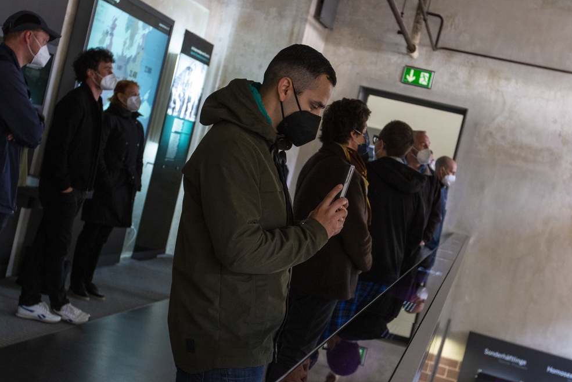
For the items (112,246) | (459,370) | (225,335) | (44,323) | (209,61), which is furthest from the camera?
(459,370)

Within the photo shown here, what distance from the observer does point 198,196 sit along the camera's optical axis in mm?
1683

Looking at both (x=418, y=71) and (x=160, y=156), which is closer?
(x=160, y=156)

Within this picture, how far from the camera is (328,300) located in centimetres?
310

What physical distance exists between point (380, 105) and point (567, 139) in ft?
13.9

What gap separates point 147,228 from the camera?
682cm

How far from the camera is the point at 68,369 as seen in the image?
341 centimetres

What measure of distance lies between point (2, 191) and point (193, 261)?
6.30ft

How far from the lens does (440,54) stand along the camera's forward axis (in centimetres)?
851

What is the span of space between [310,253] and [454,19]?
296 inches

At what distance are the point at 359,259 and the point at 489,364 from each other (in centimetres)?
621

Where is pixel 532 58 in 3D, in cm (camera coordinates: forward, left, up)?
(828, -331, 178)

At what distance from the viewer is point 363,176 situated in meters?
3.45

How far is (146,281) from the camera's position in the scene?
5.86m

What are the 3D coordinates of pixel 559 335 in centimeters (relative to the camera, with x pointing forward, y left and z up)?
(829, -369, -194)

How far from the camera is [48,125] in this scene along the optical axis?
193 inches

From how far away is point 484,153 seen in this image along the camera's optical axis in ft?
27.6

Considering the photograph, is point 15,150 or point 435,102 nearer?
point 15,150

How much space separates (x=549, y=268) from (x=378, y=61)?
3.66m

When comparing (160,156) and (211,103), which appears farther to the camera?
(160,156)

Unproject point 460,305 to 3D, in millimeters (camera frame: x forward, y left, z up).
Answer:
(8487, -2403, -1578)

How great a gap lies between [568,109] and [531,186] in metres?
1.13

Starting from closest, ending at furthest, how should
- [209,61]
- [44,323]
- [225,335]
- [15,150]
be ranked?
[225,335] < [15,150] < [44,323] < [209,61]
